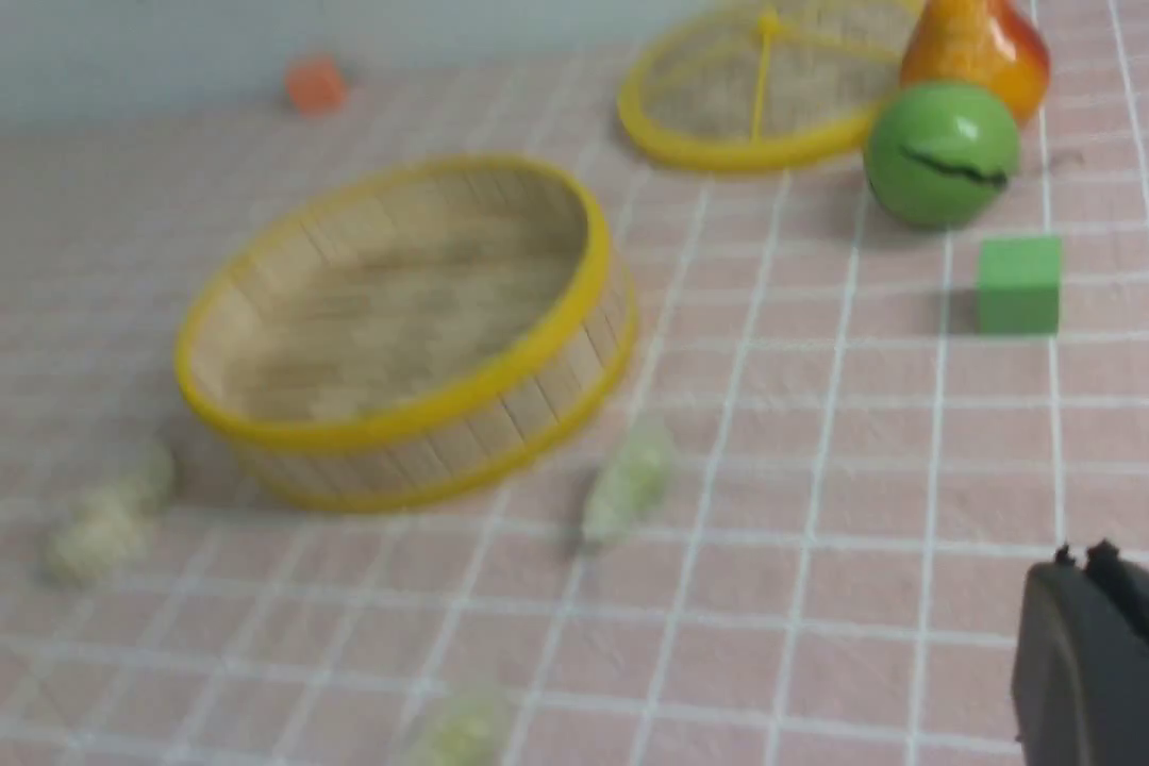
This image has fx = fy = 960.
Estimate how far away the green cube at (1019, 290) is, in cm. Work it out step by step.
True size ≈ 4.5 cm
Endpoints: (1019, 238), (1019, 334)
Size in pixels = 334 - 238 = 96 px
Depth = focal length × true size / size in pixels = 960 × 4.5 / 96 = 45.0 cm
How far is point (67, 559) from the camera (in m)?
0.496
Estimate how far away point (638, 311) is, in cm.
52.9
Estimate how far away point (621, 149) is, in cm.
65.8
